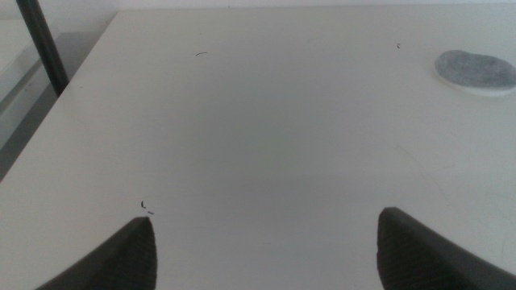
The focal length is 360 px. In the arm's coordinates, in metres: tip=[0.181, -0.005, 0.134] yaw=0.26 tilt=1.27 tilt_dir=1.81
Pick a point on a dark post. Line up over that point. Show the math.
Dark post: pixel (44, 44)
Where the gripper would land: below the image
Error right in the image ≈ -0.220 m
Error up in the image ≈ 0.294 m
Image right, in the arm's axes = (cos(yaw), sin(yaw)) = (cos(0.26), sin(0.26)) = (0.966, 0.257)
Image up, in the arm's axes = (-sin(yaw), cos(yaw)) = (-0.257, 0.966)
Move = error right × image right + error up × image up = -0.220 × (0.966, 0.257) + 0.294 × (-0.257, 0.966) = (-0.288, 0.227) m
Target = tip + move = (0.181, -0.005) + (-0.288, 0.227) = (-0.107, 0.222) m
Length of the move = √((-0.288)² + 0.227²) = 0.367 m
Lined up already (within 0.02 m)? 0.367 ≥ 0.02, so no
